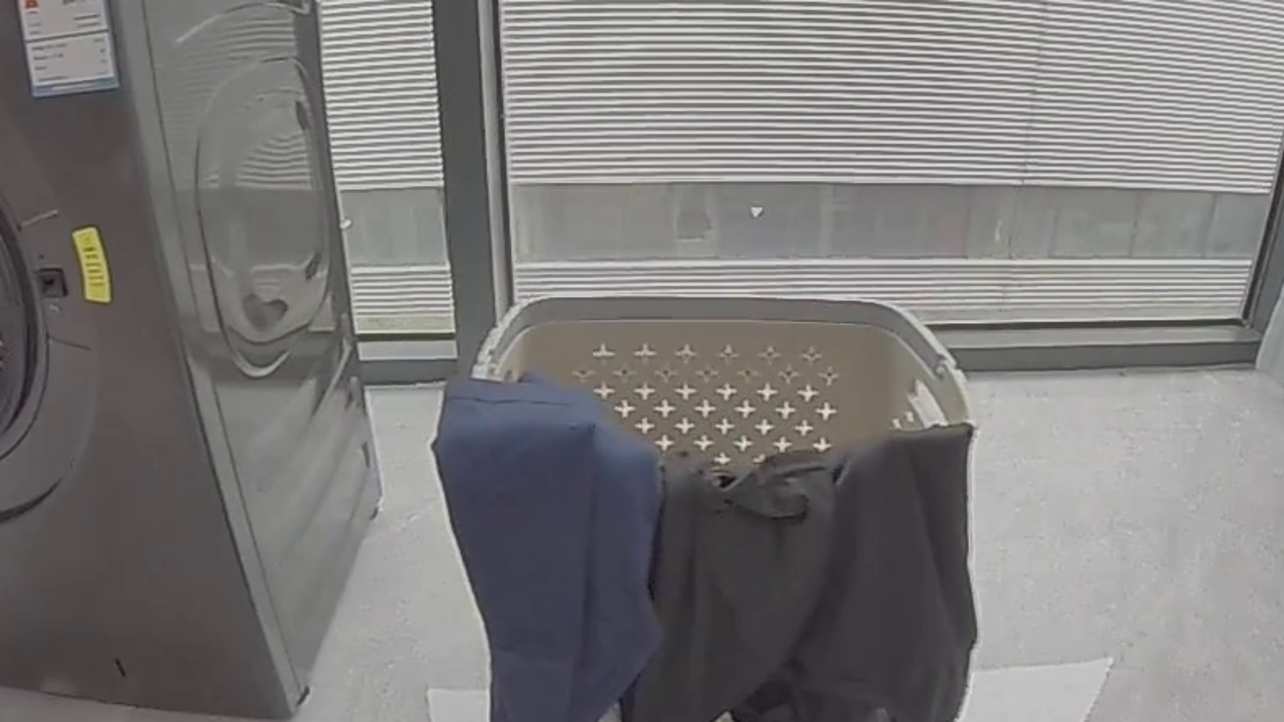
Input: What is the direct line distance between the blue garment at column 544, row 482 and the black garment at column 815, row 577? Tell me briefly.
Output: 19.6 centimetres
Input: I'm about to grab the blue garment at column 544, row 482. How wide is it? Tell me briefly.
Output: Something like 12.7 centimetres.
Input: Camera-to-blue garment at column 544, row 482 range? Tell me briefly.
Output: 55.6 centimetres, roughly.
